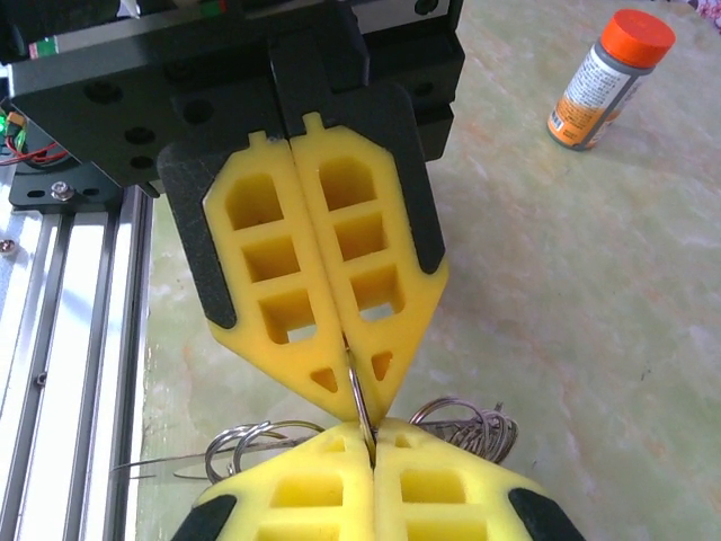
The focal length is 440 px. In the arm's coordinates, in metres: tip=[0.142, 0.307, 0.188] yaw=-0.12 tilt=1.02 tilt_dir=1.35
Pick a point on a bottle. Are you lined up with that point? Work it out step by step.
Bottle: at (634, 42)
Spot straight below the gripper: (320, 511)
Offset right in the picture ~ 0.220 m
Offset up in the picture ~ 0.307 m
Picture right, in the arm's axes = (cos(yaw), sin(yaw)) = (cos(-0.12), sin(-0.12)) = (0.993, -0.120)
Picture up, in the arm's axes = (-sin(yaw), cos(yaw)) = (0.120, 0.993)
Move = offset right * picture right + offset up * picture up = 0.220 * (0.993, -0.120) + 0.307 * (0.120, 0.993) = (0.255, 0.278) m
New position = tip + move = (0.142, 0.307) + (0.255, 0.278) = (0.397, 0.585) m
Distance to move = sqrt(0.255**2 + 0.278**2) = 0.377 m
Lined up (within 0.02 m)? 0.377 >= 0.02, so no
